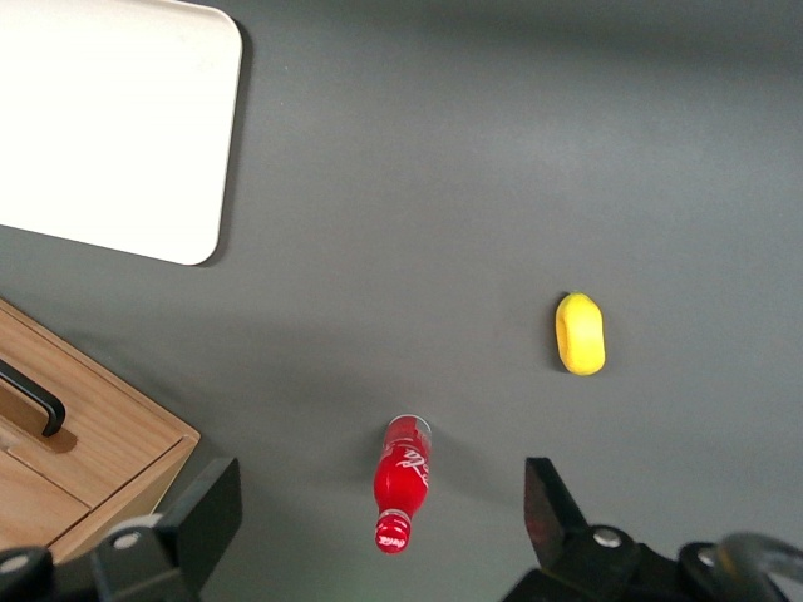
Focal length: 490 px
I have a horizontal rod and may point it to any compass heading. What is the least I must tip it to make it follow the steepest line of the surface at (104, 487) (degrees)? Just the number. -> 90
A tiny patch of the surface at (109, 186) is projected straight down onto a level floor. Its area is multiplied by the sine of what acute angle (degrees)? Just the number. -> 90
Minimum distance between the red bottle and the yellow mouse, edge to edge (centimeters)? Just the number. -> 16.1
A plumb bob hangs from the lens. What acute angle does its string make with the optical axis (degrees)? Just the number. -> 11
